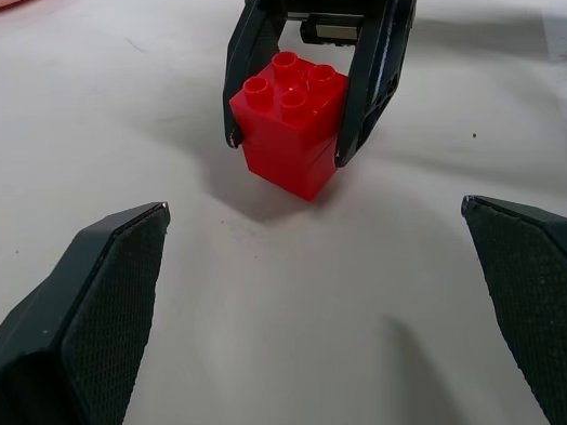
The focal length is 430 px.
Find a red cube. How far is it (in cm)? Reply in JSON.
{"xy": [288, 121], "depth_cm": 13.6}
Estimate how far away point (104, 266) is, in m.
0.07
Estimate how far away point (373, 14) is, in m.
0.15
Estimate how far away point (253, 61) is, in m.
0.16
